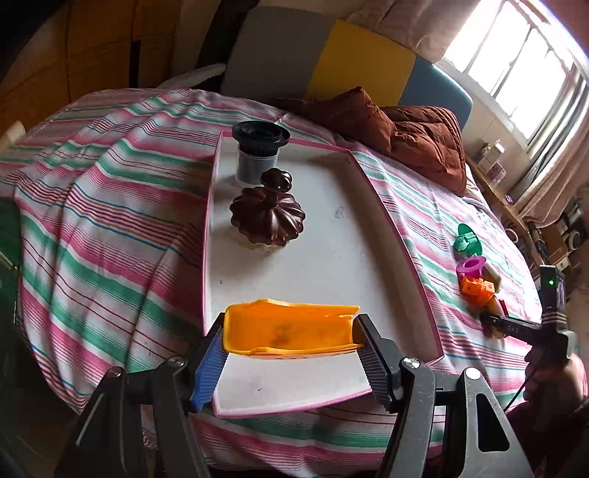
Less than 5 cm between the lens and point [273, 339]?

no

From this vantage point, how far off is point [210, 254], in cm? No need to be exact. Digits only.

18

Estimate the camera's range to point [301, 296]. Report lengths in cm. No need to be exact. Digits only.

18

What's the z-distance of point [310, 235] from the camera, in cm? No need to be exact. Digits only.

22

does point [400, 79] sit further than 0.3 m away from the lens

yes

